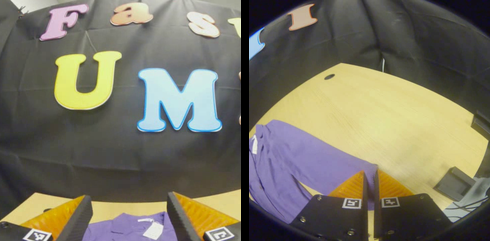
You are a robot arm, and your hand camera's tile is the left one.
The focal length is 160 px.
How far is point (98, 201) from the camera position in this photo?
2.274ft

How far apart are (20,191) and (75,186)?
0.418 m

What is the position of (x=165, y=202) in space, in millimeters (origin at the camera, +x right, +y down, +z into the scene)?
(211, 443, 645)

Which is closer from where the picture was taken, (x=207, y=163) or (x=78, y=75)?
(x=207, y=163)

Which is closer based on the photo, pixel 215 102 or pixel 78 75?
pixel 215 102

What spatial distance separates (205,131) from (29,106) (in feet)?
3.009

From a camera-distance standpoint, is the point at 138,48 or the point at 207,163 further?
the point at 138,48

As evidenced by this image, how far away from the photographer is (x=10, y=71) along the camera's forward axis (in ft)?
2.736

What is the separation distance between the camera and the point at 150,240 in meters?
0.359

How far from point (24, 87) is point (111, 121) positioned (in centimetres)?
57.2

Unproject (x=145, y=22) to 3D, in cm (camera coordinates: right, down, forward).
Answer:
(13.9, -68.4, 80.1)

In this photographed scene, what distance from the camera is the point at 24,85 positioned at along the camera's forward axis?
31.66 inches

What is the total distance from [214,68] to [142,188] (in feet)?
2.573

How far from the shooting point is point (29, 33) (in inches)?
34.67

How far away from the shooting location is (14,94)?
0.805 meters

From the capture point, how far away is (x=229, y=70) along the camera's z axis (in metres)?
0.685

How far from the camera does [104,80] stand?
76.0 centimetres

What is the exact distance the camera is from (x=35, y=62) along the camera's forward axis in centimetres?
82.2

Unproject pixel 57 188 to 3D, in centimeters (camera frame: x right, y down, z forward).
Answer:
(-33.4, 39.9, 72.0)

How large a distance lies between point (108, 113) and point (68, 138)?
0.782 feet

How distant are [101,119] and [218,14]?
1.127 metres
